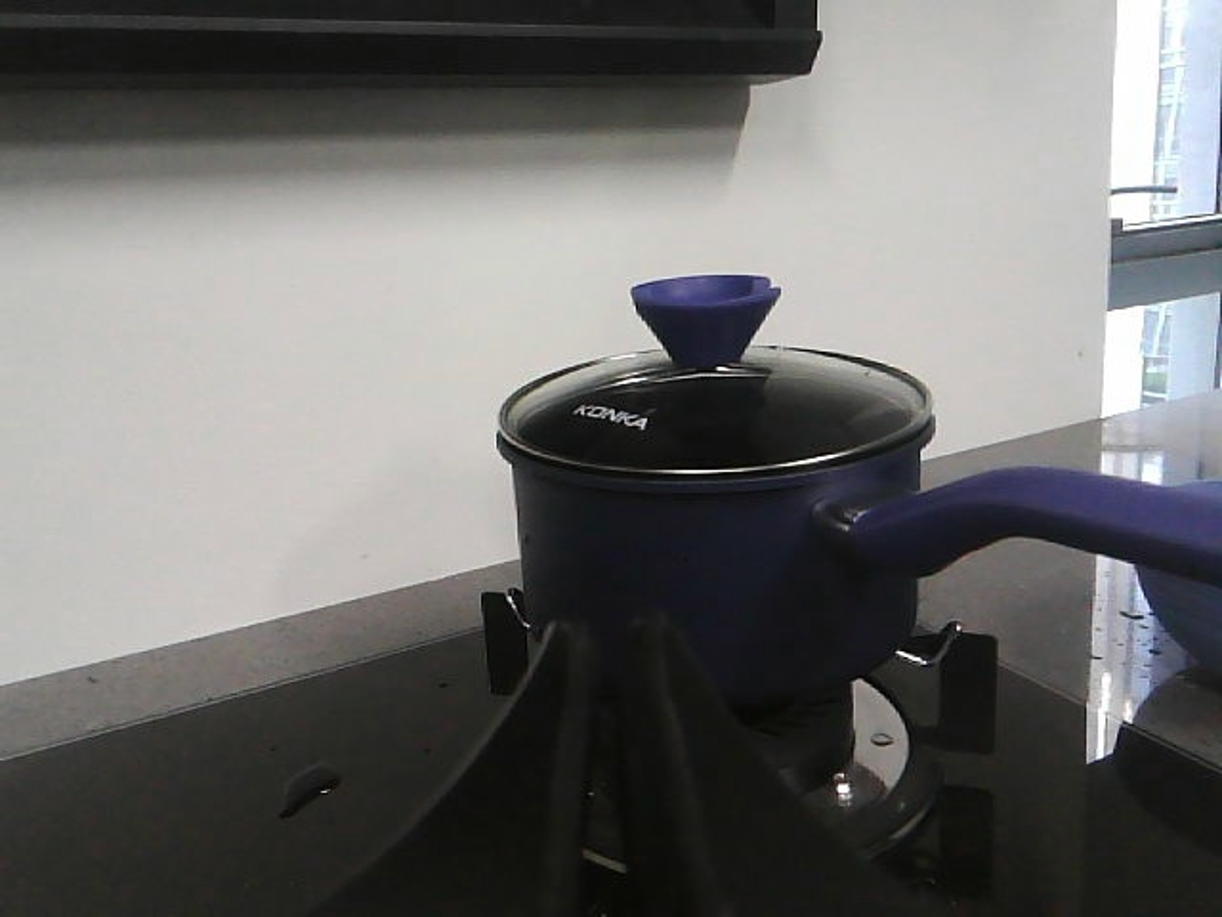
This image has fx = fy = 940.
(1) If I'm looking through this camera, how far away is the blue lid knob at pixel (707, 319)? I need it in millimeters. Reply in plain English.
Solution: In this image, the depth of the blue lid knob at pixel (707, 319) is roughly 342 millimeters.
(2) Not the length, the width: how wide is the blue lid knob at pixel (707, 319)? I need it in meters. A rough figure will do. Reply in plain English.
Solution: The blue lid knob at pixel (707, 319) has a width of 0.04 meters.
